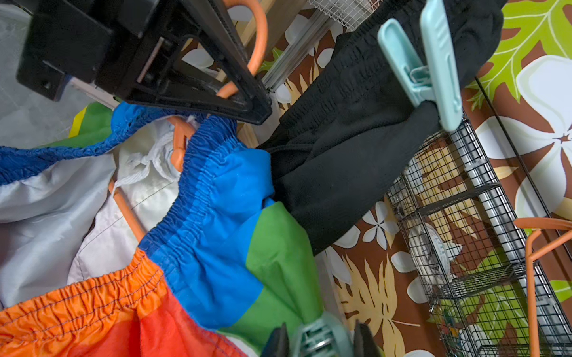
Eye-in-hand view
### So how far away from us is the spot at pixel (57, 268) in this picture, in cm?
22.6

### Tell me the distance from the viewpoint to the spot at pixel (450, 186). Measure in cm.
46.3

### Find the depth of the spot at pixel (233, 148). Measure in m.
0.167

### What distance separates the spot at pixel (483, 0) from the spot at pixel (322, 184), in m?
0.137

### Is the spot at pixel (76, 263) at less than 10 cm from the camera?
no

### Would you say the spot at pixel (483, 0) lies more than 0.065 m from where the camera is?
yes

